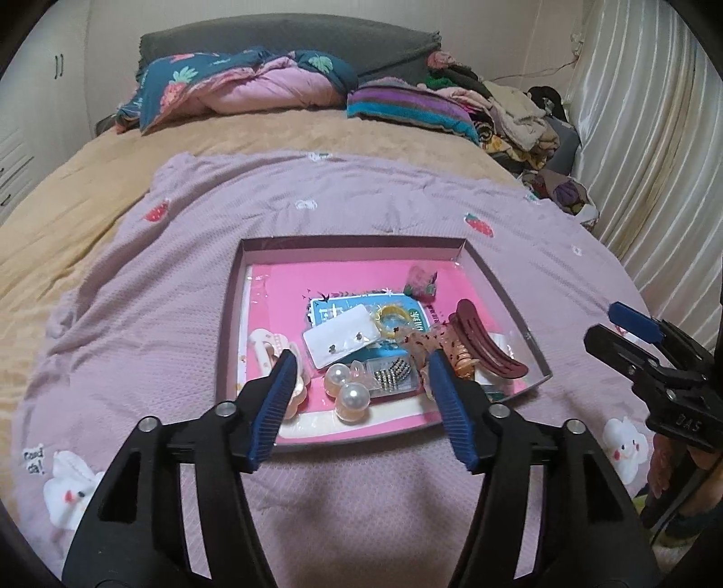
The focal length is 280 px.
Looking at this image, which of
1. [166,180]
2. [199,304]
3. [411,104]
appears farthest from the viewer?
[411,104]

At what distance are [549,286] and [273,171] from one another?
537 mm

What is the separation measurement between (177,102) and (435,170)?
1012mm

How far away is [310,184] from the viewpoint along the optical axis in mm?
469

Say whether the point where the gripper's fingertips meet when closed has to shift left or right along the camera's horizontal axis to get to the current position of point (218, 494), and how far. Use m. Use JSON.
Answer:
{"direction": "left", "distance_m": 0.031}

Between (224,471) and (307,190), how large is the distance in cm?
45.7

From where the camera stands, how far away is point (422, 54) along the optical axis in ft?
4.61

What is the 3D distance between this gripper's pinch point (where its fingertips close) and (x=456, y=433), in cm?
6.4

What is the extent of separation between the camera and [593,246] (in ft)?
1.75

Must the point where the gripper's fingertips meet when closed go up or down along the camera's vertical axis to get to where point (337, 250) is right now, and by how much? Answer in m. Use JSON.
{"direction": "up", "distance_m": 0.081}

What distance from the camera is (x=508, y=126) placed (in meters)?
1.32

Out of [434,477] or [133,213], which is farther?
[133,213]

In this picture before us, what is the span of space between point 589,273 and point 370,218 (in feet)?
1.55

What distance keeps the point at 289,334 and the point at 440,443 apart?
174mm

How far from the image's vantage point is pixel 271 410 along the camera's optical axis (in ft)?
0.26

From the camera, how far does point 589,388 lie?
25.3 centimetres

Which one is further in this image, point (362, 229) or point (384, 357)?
point (362, 229)

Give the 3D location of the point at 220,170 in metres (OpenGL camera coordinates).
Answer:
(-0.266, 0.223, -0.445)

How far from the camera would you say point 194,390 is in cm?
20.1

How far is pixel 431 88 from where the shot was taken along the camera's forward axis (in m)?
1.47

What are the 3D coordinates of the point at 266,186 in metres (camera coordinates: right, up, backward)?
(-0.163, 0.178, -0.443)

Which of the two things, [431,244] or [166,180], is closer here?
[431,244]

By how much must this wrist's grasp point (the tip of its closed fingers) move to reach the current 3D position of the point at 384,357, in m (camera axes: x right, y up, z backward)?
(0.021, -0.024, -0.104)

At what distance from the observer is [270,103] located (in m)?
0.93

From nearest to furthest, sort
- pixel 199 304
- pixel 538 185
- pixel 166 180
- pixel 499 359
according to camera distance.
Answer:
1. pixel 499 359
2. pixel 199 304
3. pixel 166 180
4. pixel 538 185

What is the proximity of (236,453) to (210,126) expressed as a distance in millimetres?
1093

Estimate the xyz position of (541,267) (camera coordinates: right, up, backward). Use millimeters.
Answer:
(320, 37, -417)
